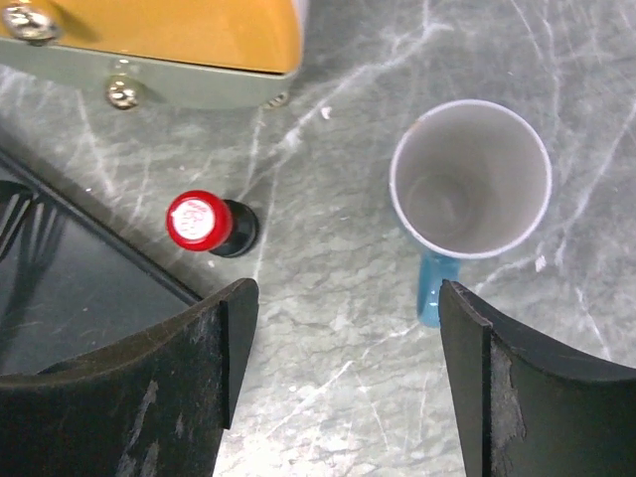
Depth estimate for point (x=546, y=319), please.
Around 29.8 centimetres.

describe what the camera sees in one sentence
A gripper is over a grey marbled surface with a white cup with a blue handle, a small black item with a red top, a dark tray holding a fork, and part of a yellow-orange object with metal feet.

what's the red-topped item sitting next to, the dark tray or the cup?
the dark tray

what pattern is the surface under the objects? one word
marble

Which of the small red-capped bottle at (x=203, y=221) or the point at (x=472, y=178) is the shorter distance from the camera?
The small red-capped bottle.

